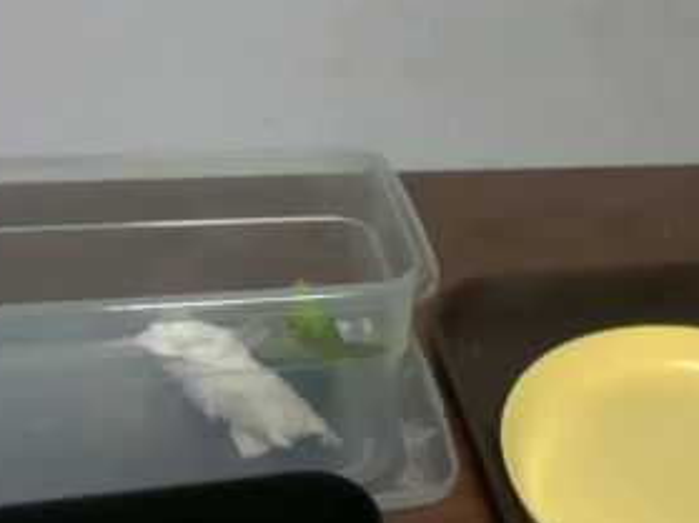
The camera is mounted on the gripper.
distance camera the point at x=36, y=449
roughly 28.6 centimeters
Where along the depth axis is the white crumpled scrap seen at x=229, y=369, counting from the camera?
roughly 28.5 centimeters
How far off is the wrapper seen at x=316, y=326 from whoever took this picture?
roughly 28.1 centimeters
What's the difference between how far the point at x=600, y=53 is and how far the point at x=326, y=389 is from the camera?
roughly 29.5 centimeters
Quick sanity check: the point at x=384, y=339 more than 50 centimeters out from the camera? Write 1 for yes and 0 for no.
0
